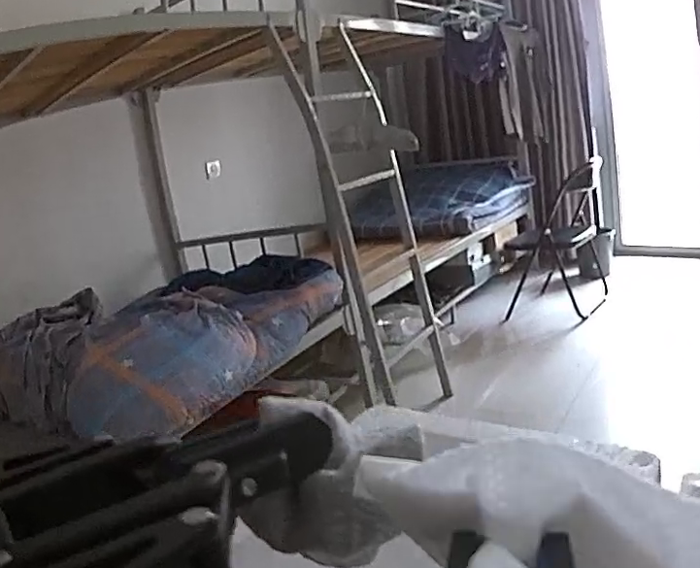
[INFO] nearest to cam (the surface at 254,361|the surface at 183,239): the surface at 254,361
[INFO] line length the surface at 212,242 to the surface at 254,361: 1.02 m
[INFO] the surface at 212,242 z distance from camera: 2.52 m
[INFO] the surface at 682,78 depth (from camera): 3.09 m
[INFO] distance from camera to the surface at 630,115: 3.35 m
